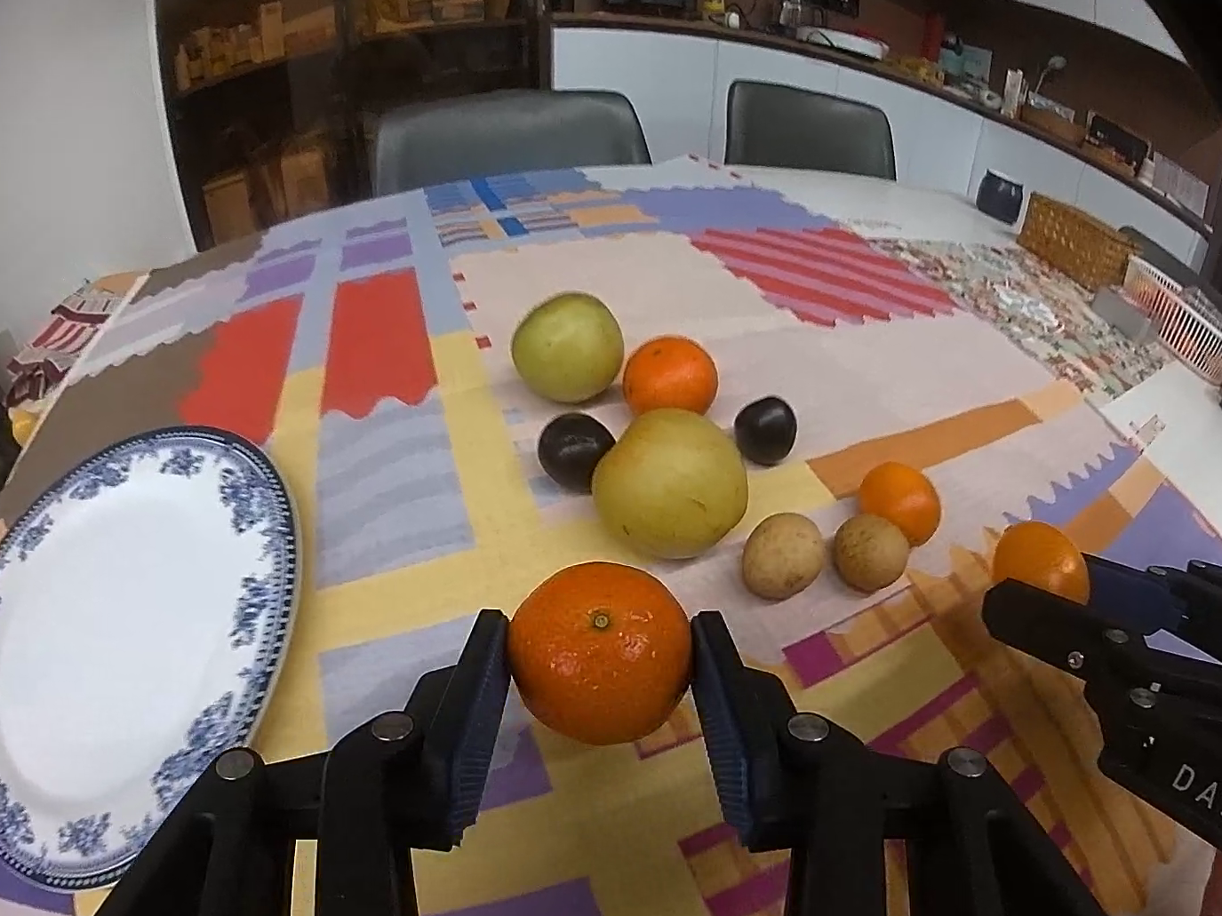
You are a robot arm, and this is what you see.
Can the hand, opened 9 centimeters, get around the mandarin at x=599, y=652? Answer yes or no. yes
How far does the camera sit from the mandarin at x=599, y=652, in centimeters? 10.2
